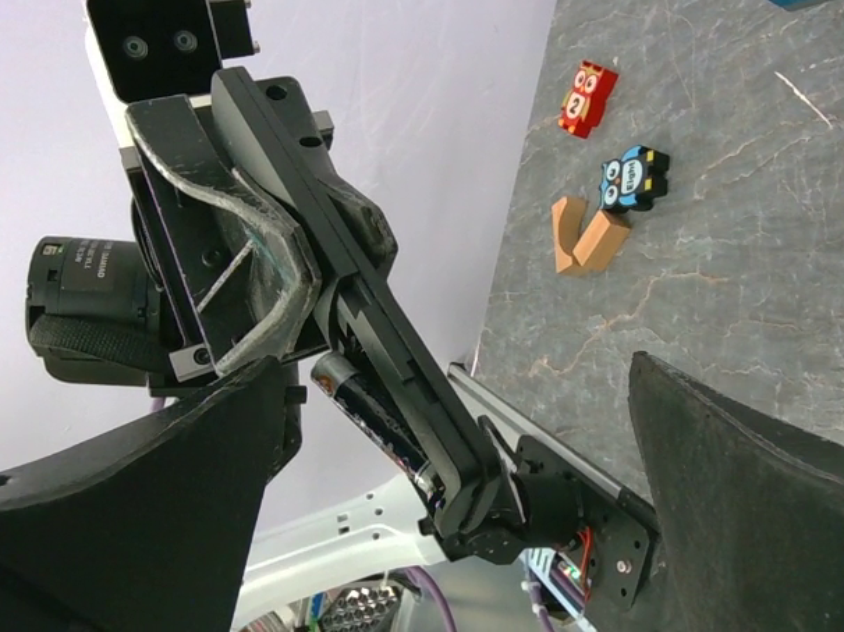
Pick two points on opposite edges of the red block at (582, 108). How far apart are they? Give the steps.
Physical size ≈ 6.9 cm
Edge pixels: (571, 134), (601, 67)
Size in pixels = √((601 - 571)² + (134 - 67)²) = 73 px
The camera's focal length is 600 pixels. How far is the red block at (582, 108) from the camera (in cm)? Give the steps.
Distance from the camera = focal length · physical size / size in pixels = 600 · 6.9 / 73 = 56.7 cm
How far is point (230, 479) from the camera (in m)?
0.115
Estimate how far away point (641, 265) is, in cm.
51.8
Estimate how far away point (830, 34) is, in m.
0.392
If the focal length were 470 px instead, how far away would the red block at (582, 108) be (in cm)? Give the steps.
Distance from the camera = focal length · physical size / size in pixels = 470 · 6.9 / 73 = 44.4 cm
